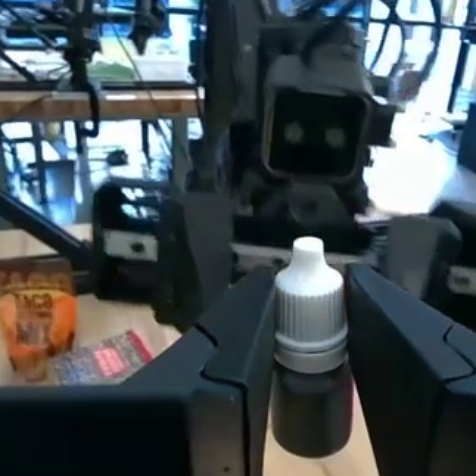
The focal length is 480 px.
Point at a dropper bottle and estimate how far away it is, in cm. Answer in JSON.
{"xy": [313, 385], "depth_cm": 9.5}
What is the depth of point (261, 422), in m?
0.079
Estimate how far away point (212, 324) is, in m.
0.075
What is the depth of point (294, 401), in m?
0.097
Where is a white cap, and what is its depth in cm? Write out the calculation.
Position in the image: (310, 282)
Endpoints: (311, 238), (311, 373)
Apparent size = 373 - 238 = 135 px
Real size: about 2.7 cm
Depth = focal length * real size / apparent size = 480 * 2.7 / 135 = 9.6 cm
